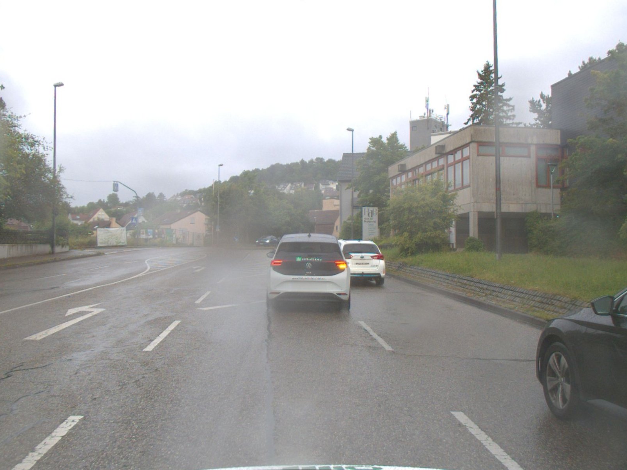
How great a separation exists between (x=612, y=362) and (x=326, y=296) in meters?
7.84

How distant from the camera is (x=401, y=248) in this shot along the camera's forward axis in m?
28.7

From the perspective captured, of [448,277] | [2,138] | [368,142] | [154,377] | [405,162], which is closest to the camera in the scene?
[154,377]

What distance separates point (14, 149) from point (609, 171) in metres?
30.2

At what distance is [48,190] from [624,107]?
30925 mm

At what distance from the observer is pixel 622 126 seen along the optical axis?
84.2 feet

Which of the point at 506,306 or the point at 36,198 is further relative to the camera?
the point at 36,198

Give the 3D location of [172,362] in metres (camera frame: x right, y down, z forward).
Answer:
(-1.69, 1.45, 7.55)

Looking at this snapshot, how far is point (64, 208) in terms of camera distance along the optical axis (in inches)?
1525

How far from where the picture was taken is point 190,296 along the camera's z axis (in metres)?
15.7

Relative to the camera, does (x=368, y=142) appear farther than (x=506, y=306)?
Yes

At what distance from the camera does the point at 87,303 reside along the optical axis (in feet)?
45.1

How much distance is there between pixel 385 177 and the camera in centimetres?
5478

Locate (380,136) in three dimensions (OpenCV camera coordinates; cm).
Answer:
(618, -866, 5828)

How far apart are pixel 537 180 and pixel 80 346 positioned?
1371 inches

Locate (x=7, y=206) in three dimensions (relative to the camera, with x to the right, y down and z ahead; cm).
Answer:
(-1739, -152, 3559)

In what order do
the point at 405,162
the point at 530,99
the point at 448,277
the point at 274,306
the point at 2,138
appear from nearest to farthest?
the point at 274,306
the point at 448,277
the point at 2,138
the point at 405,162
the point at 530,99

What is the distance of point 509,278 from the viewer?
15675 mm

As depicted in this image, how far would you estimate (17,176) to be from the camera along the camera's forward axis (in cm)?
3038

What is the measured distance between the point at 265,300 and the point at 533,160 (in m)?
28.5

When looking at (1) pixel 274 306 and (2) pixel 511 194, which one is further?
(2) pixel 511 194

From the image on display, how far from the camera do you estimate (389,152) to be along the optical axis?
55910 mm

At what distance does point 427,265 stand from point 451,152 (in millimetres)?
19605
